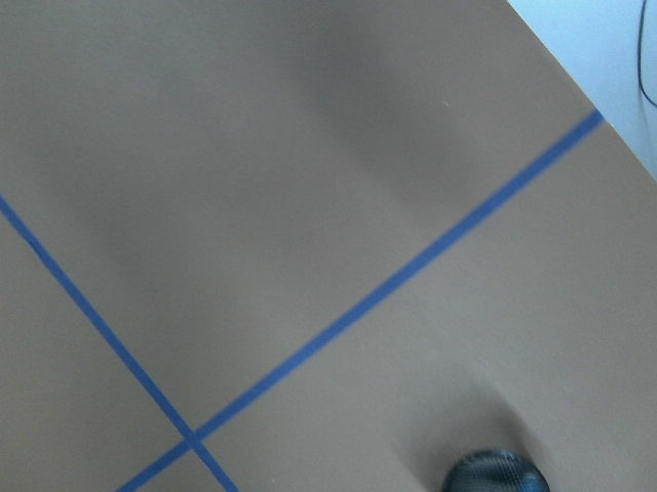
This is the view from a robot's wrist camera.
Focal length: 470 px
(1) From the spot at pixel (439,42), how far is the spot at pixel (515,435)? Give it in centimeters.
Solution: The Euclidean distance from the spot at pixel (439,42) to the spot at pixel (515,435) measures 30.0 cm.
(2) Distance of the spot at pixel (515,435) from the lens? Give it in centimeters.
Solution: From the viewpoint of this photo, the spot at pixel (515,435) is 36.6 cm away.
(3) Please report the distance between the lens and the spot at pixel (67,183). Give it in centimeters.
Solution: Relative to the camera, the spot at pixel (67,183) sits at a depth of 38.8 cm.
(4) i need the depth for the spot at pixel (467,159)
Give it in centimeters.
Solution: The depth of the spot at pixel (467,159) is 34.4 cm.
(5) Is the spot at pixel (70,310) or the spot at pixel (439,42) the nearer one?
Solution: Out of the spot at pixel (70,310) and the spot at pixel (439,42), closest to the camera is the spot at pixel (439,42).
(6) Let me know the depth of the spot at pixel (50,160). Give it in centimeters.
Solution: In this image, the depth of the spot at pixel (50,160) is roughly 38.7 cm.
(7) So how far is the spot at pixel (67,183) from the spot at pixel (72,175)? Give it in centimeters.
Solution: The spot at pixel (72,175) lies at a distance from the spot at pixel (67,183) of about 0.8 cm.
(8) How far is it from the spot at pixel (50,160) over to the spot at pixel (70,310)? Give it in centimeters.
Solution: The real-world distance between the spot at pixel (50,160) and the spot at pixel (70,310) is approximately 12.6 cm.
